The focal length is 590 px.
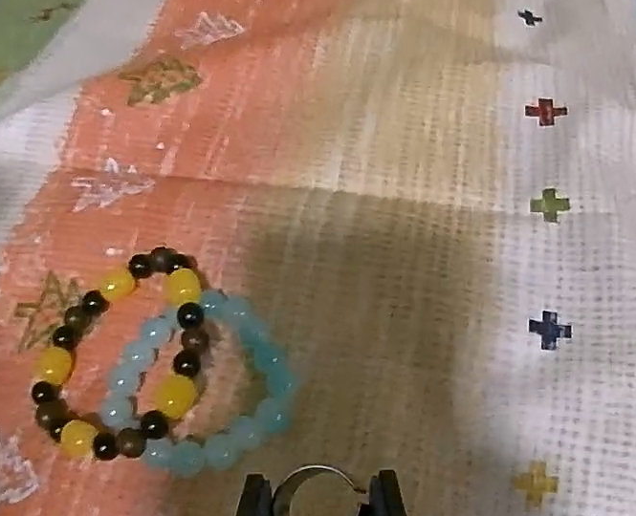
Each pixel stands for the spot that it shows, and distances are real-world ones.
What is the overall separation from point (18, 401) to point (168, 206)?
0.102 metres

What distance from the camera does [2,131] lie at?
28.0 centimetres

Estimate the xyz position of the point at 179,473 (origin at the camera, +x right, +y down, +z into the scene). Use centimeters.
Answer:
(-4.6, 7.0, 18.1)

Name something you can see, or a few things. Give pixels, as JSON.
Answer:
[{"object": "silver ring", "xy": [320, 509]}]

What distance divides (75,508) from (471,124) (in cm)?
22.9

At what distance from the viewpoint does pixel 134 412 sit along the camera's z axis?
19.3cm

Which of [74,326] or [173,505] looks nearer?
[173,505]

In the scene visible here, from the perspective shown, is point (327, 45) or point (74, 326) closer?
point (74, 326)

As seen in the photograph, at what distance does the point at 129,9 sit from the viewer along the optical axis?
1.175 ft

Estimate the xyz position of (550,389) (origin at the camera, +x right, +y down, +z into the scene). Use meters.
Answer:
(0.080, 0.043, 0.187)

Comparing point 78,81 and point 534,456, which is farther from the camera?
point 78,81

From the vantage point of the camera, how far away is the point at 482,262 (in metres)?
0.220

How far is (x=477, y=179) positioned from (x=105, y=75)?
7.82 inches

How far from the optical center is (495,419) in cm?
18.4

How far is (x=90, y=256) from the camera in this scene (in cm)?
23.7

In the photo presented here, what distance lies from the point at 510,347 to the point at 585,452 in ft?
0.150

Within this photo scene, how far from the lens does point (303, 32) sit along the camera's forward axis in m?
0.310

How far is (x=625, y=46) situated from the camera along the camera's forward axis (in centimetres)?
29.6
